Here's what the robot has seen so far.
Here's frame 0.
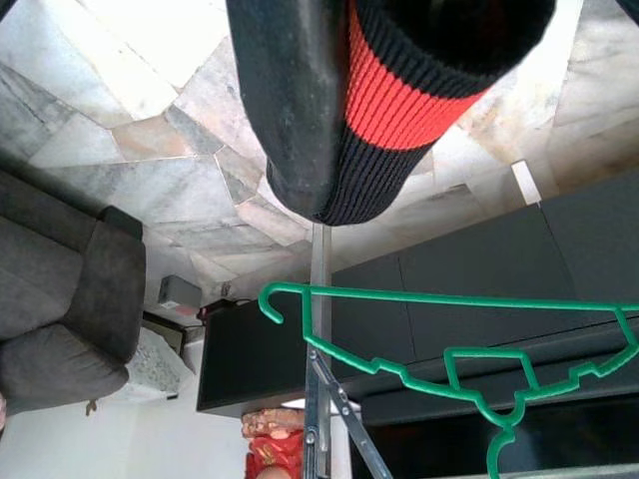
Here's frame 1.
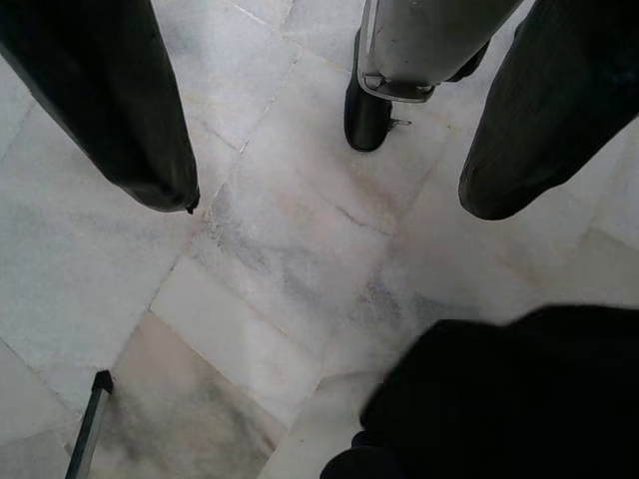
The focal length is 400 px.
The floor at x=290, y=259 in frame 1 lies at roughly 627 millimeters from the camera.
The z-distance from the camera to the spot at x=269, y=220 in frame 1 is 621 millimeters.
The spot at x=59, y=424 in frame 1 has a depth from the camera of 649 millimeters.
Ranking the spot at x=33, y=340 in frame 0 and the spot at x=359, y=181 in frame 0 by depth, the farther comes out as the spot at x=33, y=340 in frame 0.
